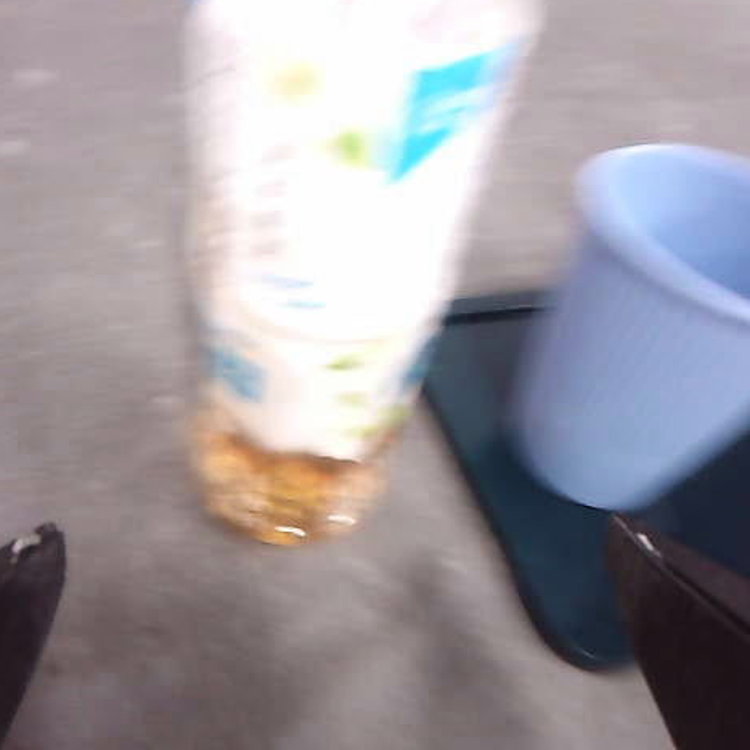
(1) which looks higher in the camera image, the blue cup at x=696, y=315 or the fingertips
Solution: The blue cup at x=696, y=315
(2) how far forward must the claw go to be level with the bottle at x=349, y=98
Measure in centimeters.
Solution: 3.1
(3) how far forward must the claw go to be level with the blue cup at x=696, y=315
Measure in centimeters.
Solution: 8.1
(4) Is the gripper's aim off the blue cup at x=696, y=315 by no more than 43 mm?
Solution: No
